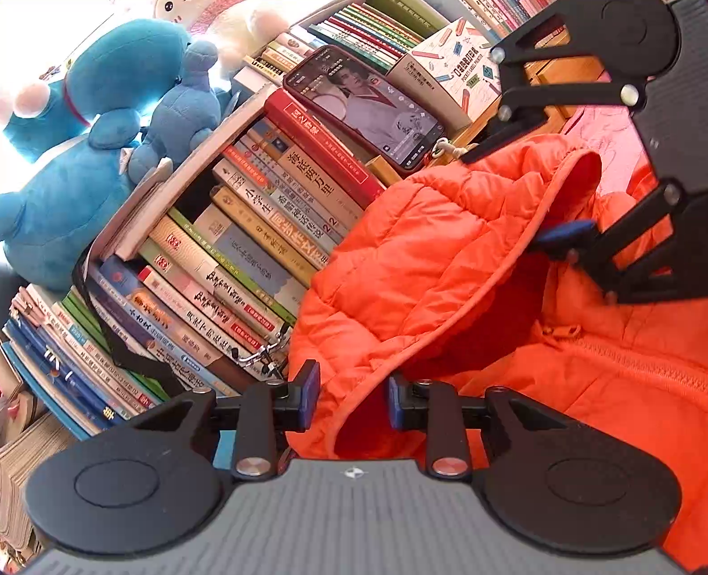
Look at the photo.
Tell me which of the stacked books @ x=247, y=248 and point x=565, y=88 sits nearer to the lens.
Point x=565, y=88.
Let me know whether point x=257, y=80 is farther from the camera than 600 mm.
No.
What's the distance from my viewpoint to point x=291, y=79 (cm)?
28.8 cm.
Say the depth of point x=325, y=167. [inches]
11.1 in.
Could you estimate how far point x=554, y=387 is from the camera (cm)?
11.1 cm.
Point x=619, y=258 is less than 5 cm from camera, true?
No.
